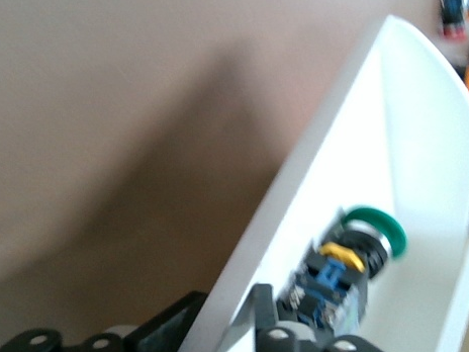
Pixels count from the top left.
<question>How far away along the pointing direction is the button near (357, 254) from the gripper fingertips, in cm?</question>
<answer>Roughly 7.1 cm</answer>
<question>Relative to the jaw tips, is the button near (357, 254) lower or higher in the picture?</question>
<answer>Higher</answer>
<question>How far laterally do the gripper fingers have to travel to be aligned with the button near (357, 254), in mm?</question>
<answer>Right 73 mm</answer>
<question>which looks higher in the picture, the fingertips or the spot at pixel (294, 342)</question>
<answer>The fingertips</answer>
